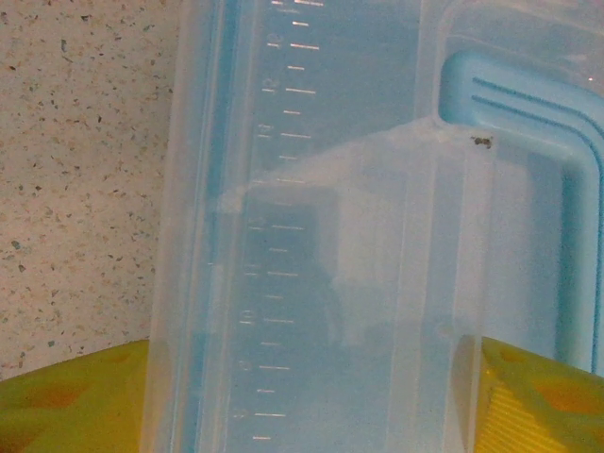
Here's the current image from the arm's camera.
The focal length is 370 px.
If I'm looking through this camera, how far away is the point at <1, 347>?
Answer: About 17.7cm.
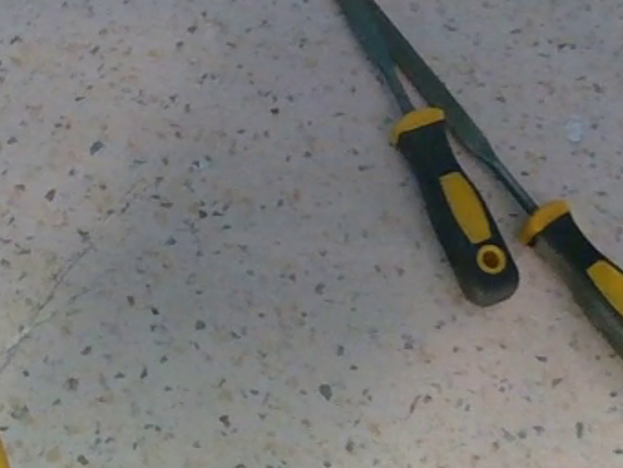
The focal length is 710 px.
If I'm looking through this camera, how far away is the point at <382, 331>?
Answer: About 20.2cm.
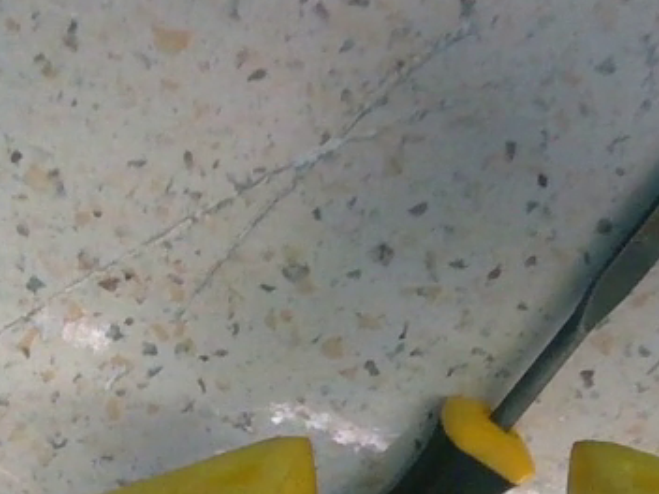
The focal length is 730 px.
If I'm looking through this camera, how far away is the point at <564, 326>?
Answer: About 11.4cm.
